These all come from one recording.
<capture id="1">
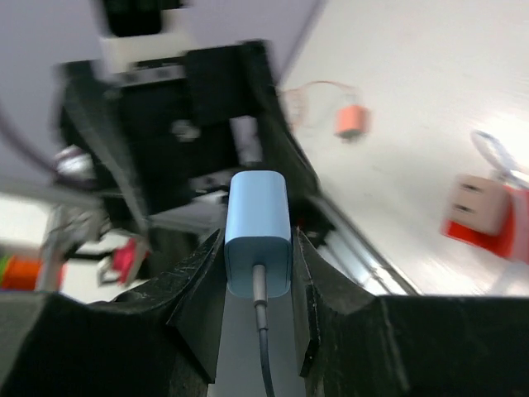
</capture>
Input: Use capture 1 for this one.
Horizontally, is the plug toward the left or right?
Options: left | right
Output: right
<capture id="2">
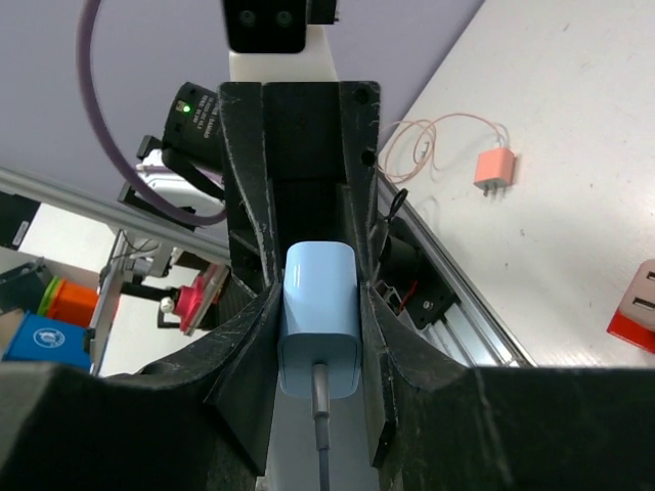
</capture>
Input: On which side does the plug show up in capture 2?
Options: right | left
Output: right
